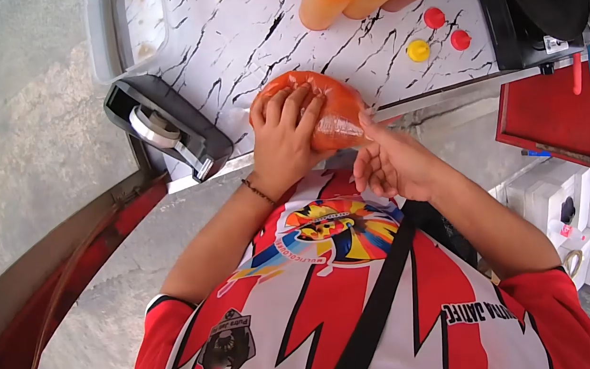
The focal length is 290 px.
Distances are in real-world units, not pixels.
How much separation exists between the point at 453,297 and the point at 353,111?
264mm

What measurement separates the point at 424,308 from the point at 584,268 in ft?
8.93

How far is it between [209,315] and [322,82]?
336 mm

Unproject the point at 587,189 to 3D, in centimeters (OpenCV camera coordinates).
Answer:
(230.5, 11.9, 144.7)

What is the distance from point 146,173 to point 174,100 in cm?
12.9

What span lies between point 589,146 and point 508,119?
0.59m

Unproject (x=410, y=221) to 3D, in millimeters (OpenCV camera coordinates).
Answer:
(167, 57, 403)

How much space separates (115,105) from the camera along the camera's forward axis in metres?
0.34

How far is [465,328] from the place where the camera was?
0.19 metres

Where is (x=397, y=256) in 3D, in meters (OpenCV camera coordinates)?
(0.113, 0.084, 0.309)

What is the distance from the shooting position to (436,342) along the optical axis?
188 millimetres

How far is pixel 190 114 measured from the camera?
0.43m

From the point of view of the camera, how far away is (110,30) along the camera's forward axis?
0.39 m

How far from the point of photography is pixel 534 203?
1599mm

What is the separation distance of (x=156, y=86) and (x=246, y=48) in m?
0.16

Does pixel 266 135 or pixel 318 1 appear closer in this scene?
pixel 318 1

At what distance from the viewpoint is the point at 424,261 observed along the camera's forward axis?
29.1 cm

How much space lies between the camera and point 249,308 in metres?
0.25

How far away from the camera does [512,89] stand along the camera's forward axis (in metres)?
1.16
